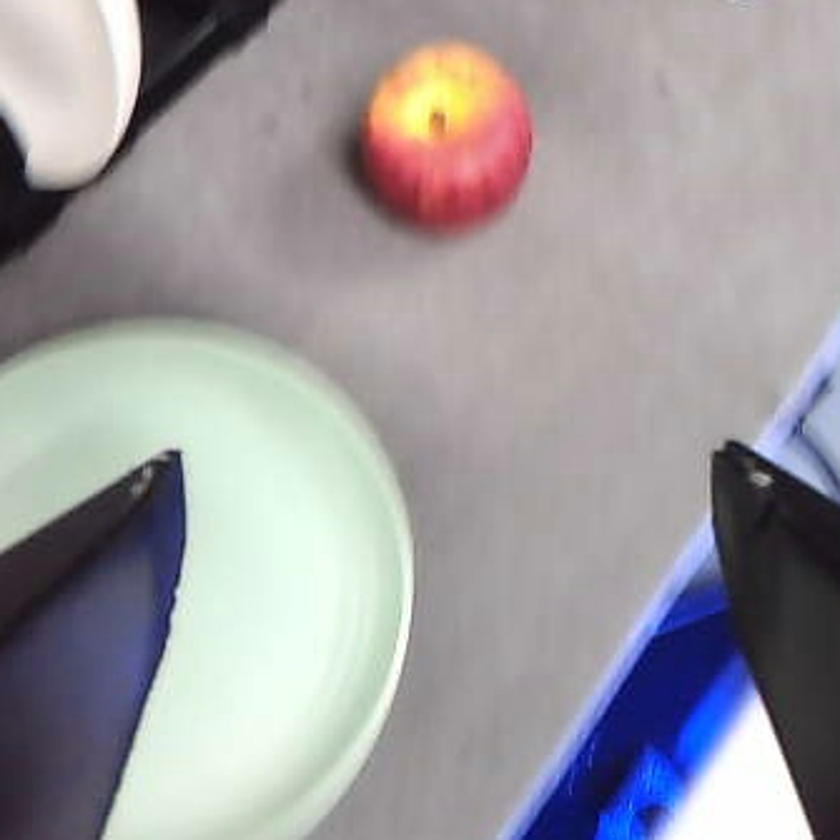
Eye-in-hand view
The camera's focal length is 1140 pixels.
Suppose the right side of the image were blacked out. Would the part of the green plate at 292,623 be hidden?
No
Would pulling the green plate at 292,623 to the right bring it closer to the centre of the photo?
Yes
